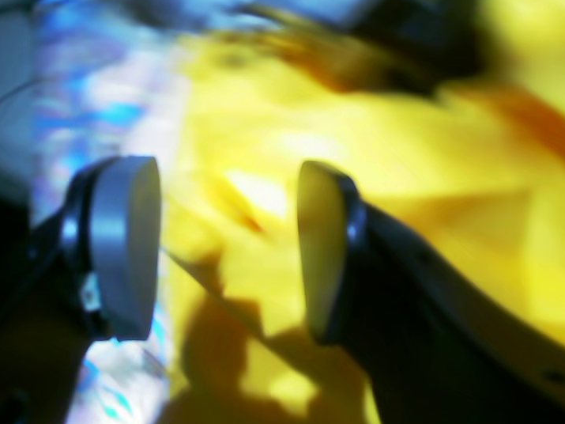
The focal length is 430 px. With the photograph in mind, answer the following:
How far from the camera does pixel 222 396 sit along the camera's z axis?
18.5cm

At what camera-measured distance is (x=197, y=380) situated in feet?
0.610

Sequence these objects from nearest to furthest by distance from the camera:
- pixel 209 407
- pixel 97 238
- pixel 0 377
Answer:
1. pixel 0 377
2. pixel 97 238
3. pixel 209 407

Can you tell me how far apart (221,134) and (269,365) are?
10.3 cm

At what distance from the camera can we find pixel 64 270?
0.075m

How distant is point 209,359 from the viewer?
0.187m

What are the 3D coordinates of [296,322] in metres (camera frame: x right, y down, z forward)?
(0.005, 0.047, 0.188)

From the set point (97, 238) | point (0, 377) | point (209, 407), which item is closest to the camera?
point (0, 377)

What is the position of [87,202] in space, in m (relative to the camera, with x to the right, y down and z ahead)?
(-0.038, -0.002, 0.081)

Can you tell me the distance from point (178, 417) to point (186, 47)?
17.2 cm

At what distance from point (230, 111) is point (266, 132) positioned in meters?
0.024

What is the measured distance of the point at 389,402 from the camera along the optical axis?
8.1 centimetres

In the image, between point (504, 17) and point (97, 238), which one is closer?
point (97, 238)

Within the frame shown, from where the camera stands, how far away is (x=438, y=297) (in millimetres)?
69

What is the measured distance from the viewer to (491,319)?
6.6cm

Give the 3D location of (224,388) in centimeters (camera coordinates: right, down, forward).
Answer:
(-2.5, 7.6, 18.5)

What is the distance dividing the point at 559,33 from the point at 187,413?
0.750 feet

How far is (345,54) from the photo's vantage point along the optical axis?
0.203 m

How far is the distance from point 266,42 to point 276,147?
5.9cm

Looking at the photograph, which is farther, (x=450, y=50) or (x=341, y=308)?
(x=450, y=50)

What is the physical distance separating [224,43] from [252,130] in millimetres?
52

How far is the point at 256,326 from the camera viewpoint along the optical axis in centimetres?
18.8

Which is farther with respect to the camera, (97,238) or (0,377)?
(97,238)
